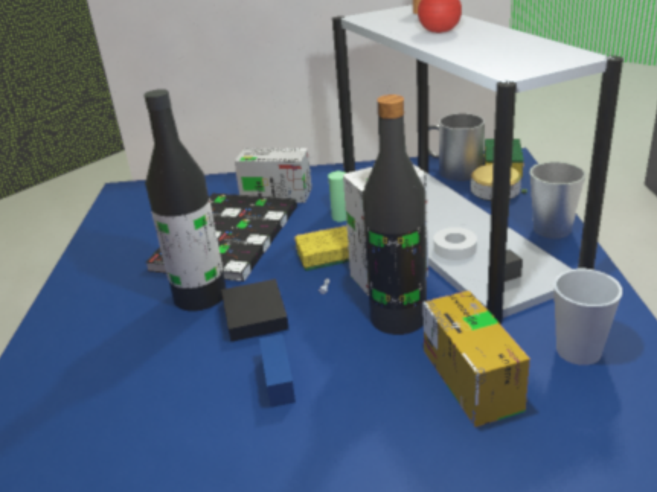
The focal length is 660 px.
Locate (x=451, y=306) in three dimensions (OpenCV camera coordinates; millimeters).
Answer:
(144, 70, 763)

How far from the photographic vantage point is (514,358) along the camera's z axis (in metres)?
0.679

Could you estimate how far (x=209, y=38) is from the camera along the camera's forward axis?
1.391 m

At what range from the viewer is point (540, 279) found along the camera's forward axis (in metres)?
0.901

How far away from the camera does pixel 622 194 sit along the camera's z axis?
2471 millimetres

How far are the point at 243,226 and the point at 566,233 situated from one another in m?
0.517

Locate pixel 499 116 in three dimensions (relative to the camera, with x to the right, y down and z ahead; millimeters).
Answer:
(184, -140, 702)

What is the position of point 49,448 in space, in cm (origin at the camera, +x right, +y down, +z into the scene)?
(-30.1, 21.9, 73.6)

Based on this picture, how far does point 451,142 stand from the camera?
1178 mm

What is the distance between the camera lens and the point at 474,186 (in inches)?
44.99

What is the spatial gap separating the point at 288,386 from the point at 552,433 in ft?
0.943

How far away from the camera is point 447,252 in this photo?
0.957 m

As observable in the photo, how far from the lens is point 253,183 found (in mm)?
1184

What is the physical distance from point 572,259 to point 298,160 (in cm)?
48.2

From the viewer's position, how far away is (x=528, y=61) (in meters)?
0.751
